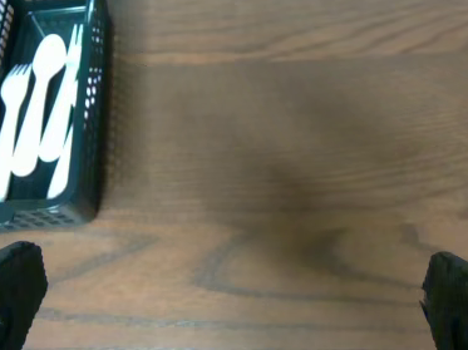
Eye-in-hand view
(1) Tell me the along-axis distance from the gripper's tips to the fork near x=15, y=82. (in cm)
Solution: Roughly 31.7 cm.
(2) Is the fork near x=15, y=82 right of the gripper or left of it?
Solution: Left.
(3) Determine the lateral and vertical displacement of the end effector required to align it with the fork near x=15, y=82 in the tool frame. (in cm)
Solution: Left: 21.9 cm and down: 5.4 cm.
